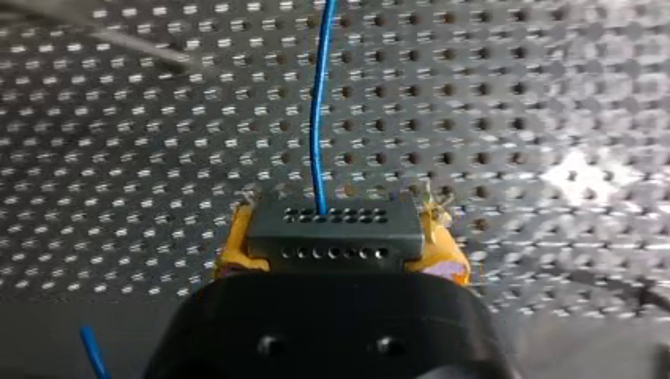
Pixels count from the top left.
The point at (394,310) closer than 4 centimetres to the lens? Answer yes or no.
no
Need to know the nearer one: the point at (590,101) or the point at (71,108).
point at (590,101)
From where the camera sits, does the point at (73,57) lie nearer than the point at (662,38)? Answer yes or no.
no
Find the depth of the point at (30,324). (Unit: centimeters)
33.8
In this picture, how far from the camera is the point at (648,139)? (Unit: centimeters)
26.4
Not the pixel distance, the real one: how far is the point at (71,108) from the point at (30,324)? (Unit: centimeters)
15.8
